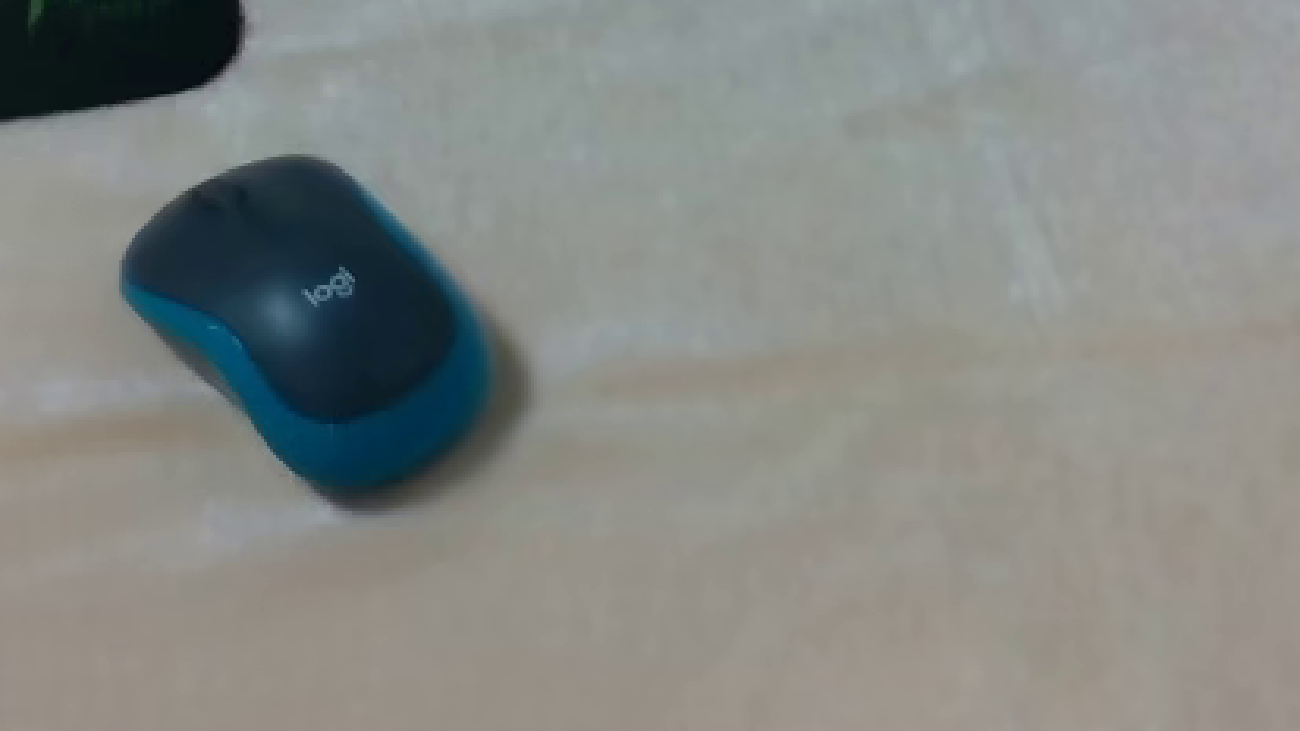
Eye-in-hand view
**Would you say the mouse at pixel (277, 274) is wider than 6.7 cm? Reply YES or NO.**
NO

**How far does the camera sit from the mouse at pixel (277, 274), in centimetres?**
40.2

